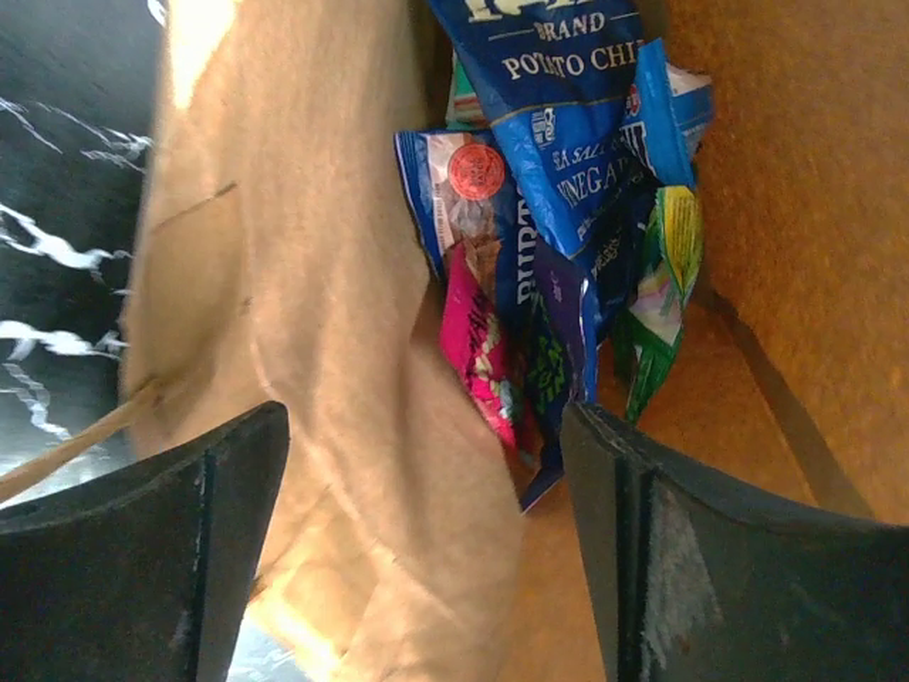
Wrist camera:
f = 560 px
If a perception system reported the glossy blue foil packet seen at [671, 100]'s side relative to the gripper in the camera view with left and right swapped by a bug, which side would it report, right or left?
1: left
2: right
1
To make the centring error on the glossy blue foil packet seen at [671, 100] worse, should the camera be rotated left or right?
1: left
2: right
1
